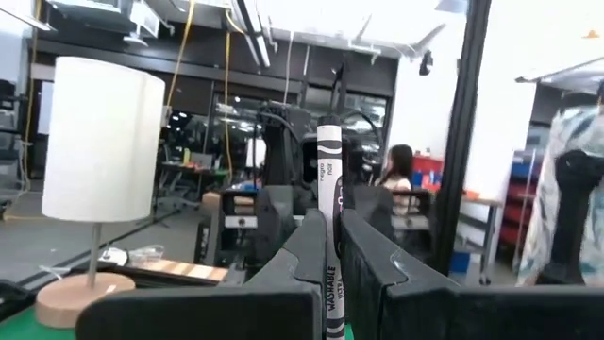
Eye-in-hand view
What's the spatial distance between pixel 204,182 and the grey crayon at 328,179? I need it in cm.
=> About 373.6 centimeters
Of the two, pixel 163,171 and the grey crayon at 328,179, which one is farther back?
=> Pixel 163,171
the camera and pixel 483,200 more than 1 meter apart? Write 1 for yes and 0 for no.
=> 1
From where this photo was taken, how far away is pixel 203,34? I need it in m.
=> About 3.615 meters
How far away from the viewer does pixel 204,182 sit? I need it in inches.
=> About 143.3 inches
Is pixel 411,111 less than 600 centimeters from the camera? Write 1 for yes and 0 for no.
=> 1
